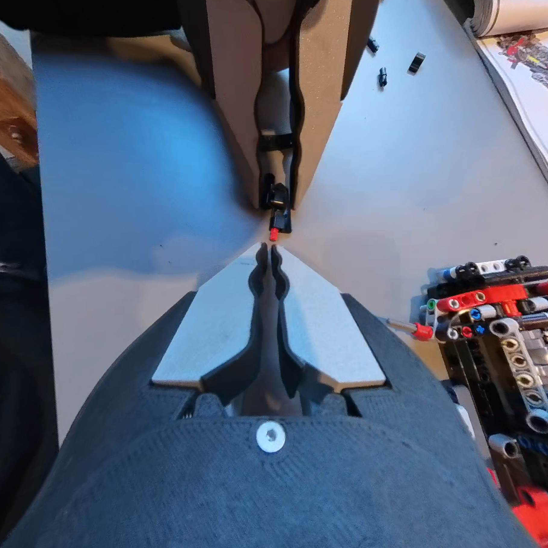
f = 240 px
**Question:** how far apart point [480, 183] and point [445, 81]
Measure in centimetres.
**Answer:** 10.4 cm

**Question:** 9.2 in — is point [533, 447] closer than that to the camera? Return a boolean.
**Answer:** True

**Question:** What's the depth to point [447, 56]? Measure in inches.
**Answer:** 8.8 in

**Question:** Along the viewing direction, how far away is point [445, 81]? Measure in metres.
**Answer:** 0.214 m

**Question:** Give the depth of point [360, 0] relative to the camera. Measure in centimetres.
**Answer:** 11.1 cm

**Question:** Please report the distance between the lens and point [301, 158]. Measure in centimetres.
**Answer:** 14.1 cm

